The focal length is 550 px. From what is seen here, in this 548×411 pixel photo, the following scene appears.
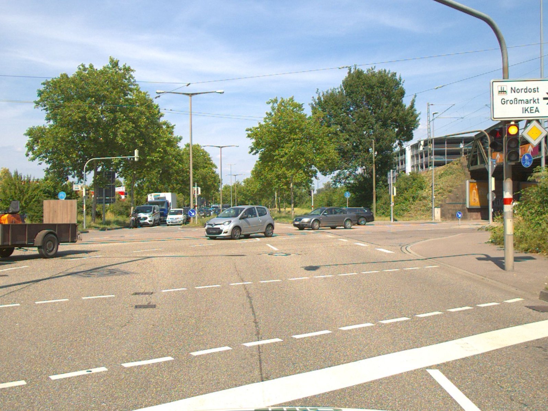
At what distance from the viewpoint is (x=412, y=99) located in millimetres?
68380

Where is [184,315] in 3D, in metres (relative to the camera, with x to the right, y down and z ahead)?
(-1.23, 1.44, 7.58)

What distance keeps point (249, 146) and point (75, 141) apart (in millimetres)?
20333

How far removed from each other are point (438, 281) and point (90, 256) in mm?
10177

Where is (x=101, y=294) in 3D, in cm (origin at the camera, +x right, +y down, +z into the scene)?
(-291, 143, 928)

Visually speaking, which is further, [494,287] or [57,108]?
[57,108]

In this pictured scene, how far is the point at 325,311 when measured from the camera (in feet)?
25.9

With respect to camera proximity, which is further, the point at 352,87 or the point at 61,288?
the point at 352,87

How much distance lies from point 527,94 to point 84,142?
1568 inches

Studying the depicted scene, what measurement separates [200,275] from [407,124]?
190ft

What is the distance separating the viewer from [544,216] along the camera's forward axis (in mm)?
16429

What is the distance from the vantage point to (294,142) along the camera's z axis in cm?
5567

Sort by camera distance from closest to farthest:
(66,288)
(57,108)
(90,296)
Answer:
(90,296) → (66,288) → (57,108)

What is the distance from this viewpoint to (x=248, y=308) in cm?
818

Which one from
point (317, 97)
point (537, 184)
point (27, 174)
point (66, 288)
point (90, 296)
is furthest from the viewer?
point (317, 97)

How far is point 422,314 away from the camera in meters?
7.64

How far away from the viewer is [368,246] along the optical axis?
20.0 meters

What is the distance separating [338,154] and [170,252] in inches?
1942

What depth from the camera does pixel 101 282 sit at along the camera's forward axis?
10829 millimetres

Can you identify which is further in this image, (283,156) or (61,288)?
(283,156)

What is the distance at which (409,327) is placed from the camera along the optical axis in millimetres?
6875

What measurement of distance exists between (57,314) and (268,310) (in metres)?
2.91

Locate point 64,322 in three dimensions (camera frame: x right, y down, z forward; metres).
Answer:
(-2.71, 1.45, 7.13)
